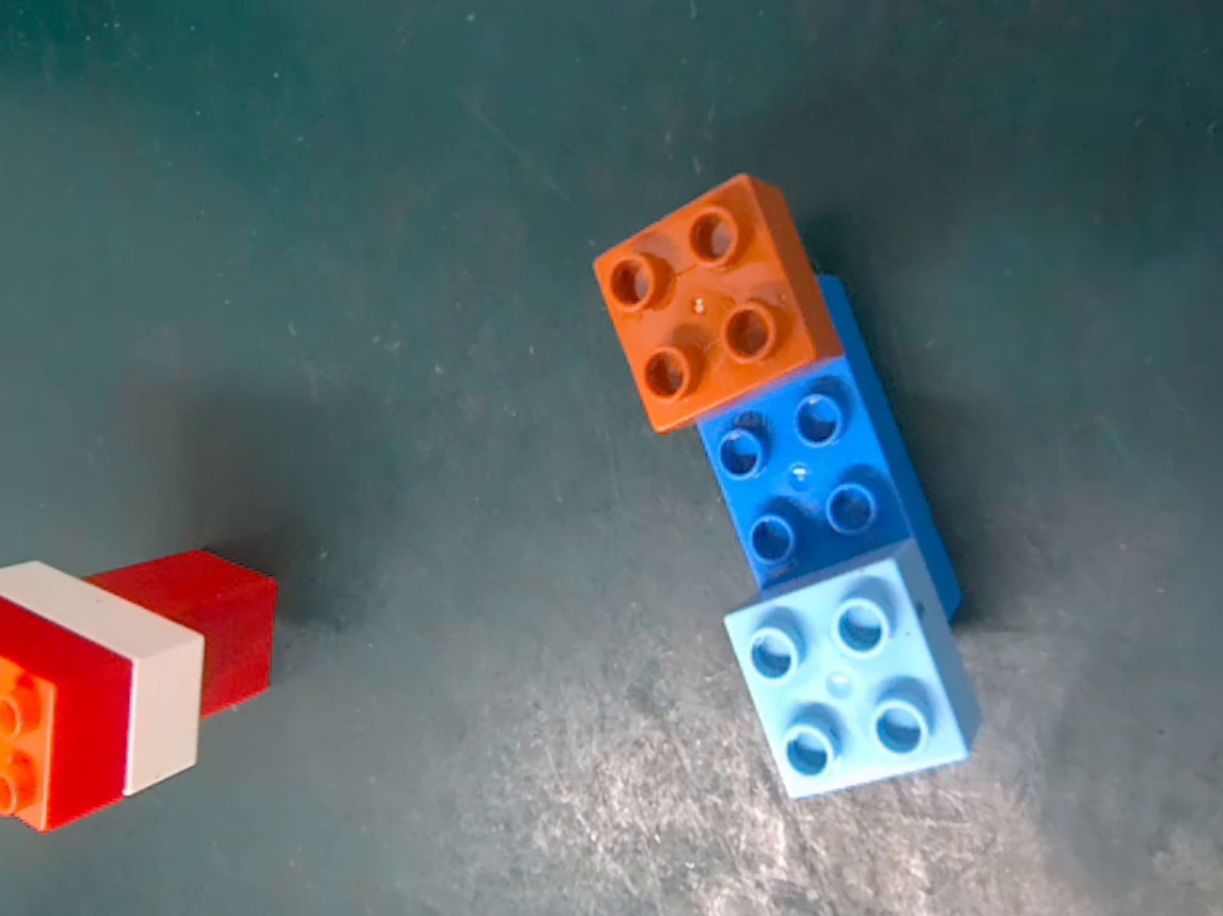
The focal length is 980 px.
Compute the depth of the blue brick seen at (847, 652) in camera coordinates.
a: 330 millimetres b: 159 millimetres c: 1432 millimetres d: 688 millimetres
b
Compute the depth of the orange brick seen at (712, 295) in camera coordinates.
a: 85 millimetres b: 168 millimetres
b
Please give distance of the orange brick seen at (712, 295) from the blue brick seen at (847, 652).
a: 43 millimetres b: 60 millimetres
b
Would you say the orange brick seen at (712, 295) is wider than 20 millimetres?
a: No b: Yes
b
